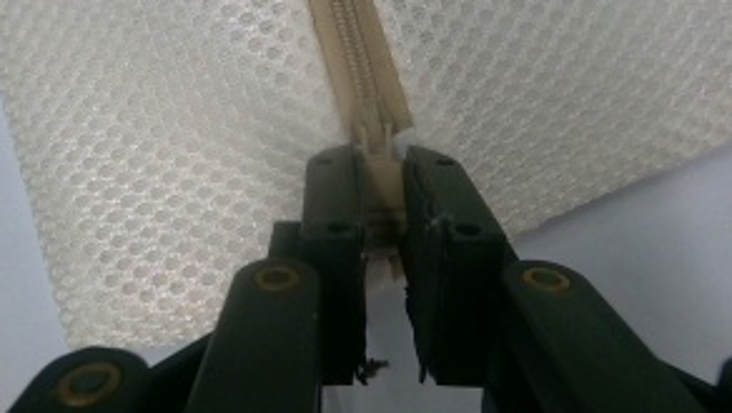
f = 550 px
Question: how much further back is point (266,151) compared to point (294,311)
No need to be exact.
Answer: 41 mm

Question: How far away does point (399,1) sit from the point where this was shot? No need to be exact.
Answer: 101 mm

Question: How far off is point (191,123) from whoever took this picture? No need to be exact.
Answer: 104 mm

